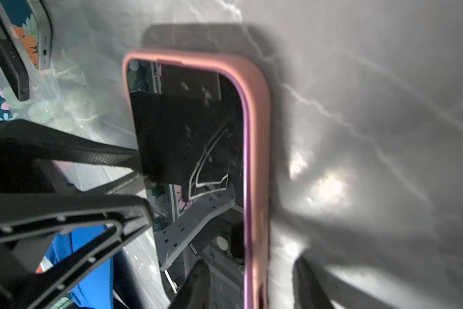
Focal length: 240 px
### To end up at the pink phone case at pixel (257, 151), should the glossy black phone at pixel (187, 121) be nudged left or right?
Right.

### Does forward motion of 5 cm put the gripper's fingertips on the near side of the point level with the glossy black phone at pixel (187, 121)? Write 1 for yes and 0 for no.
0

